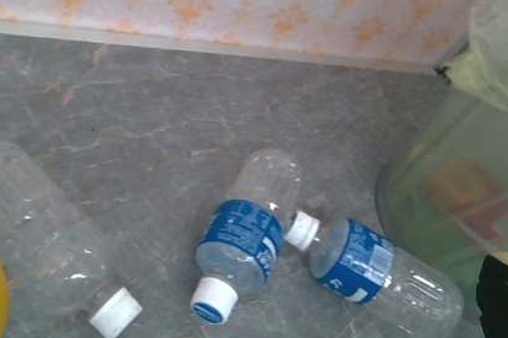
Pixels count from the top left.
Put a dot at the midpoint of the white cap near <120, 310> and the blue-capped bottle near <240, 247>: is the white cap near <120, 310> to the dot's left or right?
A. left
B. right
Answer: A. left
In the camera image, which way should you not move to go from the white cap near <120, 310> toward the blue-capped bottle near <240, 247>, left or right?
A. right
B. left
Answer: B. left
